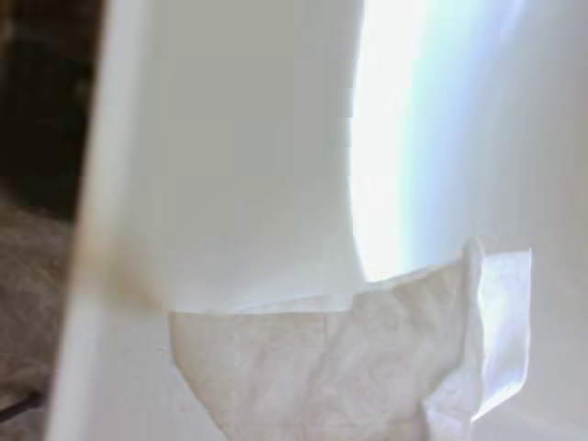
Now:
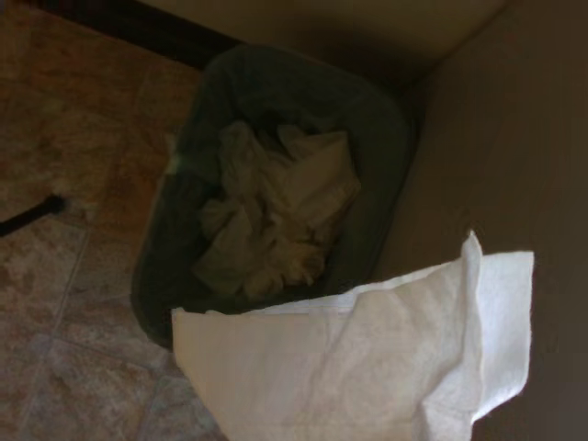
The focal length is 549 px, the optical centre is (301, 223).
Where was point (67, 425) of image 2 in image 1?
[4, 320]
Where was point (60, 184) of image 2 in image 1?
out of view
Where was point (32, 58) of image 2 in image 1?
out of view
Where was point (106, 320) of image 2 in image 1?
[25, 219]
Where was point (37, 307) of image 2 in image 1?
out of view
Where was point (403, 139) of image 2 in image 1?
out of view
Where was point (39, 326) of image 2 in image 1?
out of view
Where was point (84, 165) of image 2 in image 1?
out of view
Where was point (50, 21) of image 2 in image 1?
out of view
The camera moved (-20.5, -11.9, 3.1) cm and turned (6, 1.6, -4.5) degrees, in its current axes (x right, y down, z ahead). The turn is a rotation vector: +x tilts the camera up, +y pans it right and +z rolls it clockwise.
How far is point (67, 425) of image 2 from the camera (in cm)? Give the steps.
Same point in image 1: (4, 320)
Lens distortion: small
With the camera's turn undone = (4, 320) rotated by (-6, -1.6, 4.5) degrees = (-32, 357)
Shift in x = -32 - 67 = -99 px
Pixels from centre = -32 - 301 = -333 px
Depth = (focal length * move right - pixels from centre * move ahead) / shift = (549 * (-20.5) - (-333) * 3.1) / (-99) = (-11254.5 - (-1032.3)) / (-99) = -10222.2 / (-99) = 103.3 cm
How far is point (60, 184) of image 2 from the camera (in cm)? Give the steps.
Same point in image 1: out of view, so can't triangulate
Depth by eye ≈ 100.4 cm
